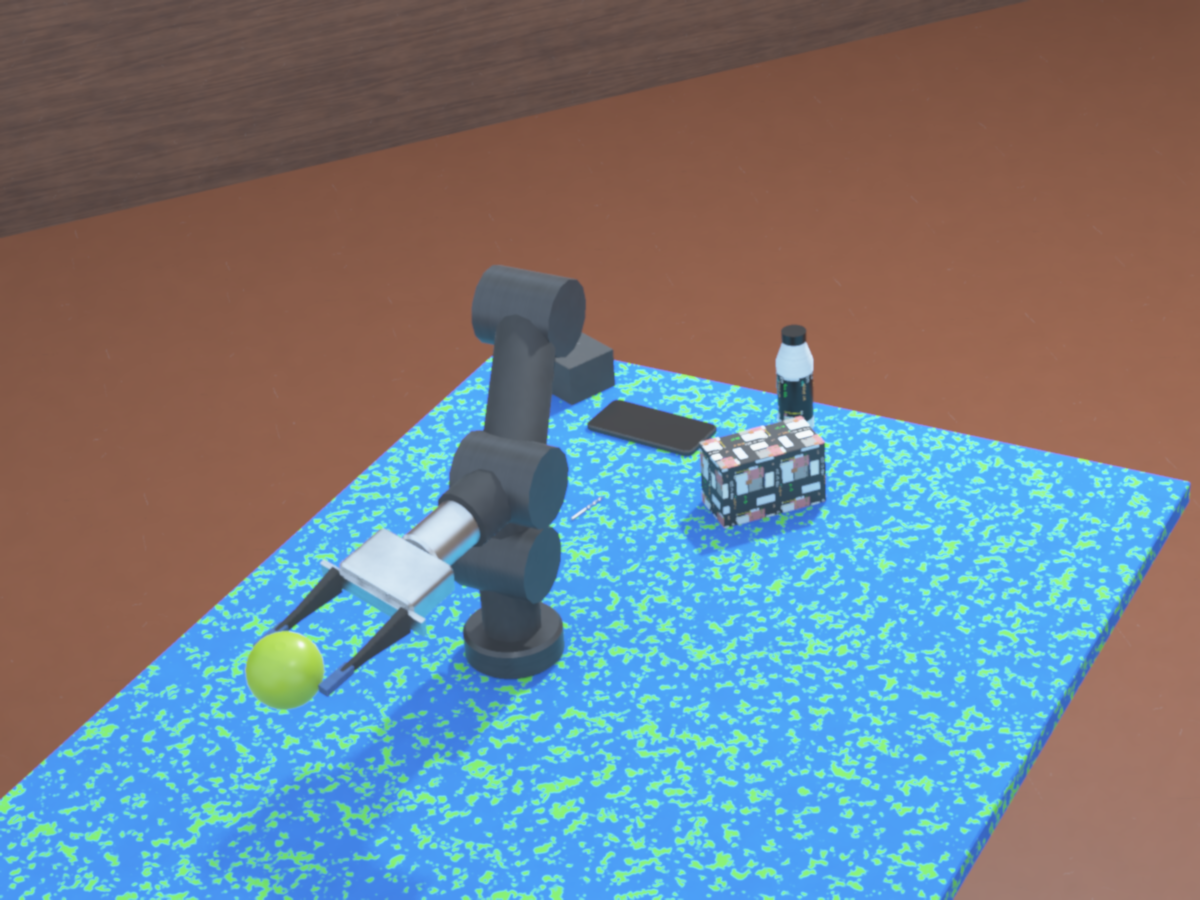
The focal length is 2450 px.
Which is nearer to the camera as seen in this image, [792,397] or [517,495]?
[517,495]

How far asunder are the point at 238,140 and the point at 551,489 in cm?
300.4

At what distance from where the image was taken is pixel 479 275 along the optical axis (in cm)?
480.0

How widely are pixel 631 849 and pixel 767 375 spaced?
2.154 m

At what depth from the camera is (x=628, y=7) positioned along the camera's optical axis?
17.764ft

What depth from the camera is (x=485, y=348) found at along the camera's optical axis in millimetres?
4547

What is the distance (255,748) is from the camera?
249.1 cm

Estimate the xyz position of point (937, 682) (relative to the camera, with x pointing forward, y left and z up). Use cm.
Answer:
(251.4, -34.7, -23.9)

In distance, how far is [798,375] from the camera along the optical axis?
2.903 meters

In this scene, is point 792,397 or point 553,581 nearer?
point 553,581

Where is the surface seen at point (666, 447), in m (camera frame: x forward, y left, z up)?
(2.926, -0.079, 0.003)

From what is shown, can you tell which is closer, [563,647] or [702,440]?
[563,647]

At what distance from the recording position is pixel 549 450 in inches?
91.98

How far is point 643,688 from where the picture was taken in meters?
2.536

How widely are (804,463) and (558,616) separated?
0.368m

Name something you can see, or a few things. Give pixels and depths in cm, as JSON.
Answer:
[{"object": "phone", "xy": [651, 427], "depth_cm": 296.5}]

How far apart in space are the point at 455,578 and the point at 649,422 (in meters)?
0.513

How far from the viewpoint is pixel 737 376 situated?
4401 millimetres
